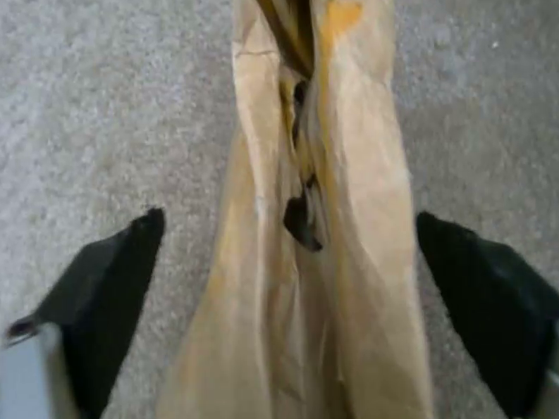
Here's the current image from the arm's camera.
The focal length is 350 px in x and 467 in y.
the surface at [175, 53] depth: 21.7 centimetres
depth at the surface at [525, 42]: 21.1 centimetres
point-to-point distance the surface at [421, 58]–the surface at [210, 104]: 12.6 centimetres
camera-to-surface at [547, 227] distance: 16.9 centimetres
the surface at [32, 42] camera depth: 22.5 centimetres
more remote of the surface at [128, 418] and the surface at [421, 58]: The surface at [421, 58]
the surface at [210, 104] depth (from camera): 20.1 centimetres
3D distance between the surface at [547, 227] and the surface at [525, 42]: 9.2 centimetres
